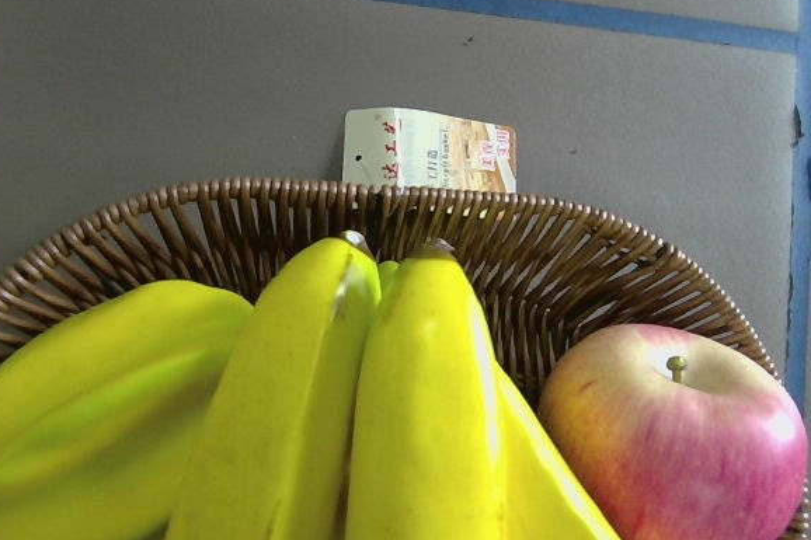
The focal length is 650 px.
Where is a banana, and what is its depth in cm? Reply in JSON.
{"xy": [425, 501], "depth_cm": 11.9}
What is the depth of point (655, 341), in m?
0.217
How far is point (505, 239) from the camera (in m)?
0.236
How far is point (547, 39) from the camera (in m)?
0.275
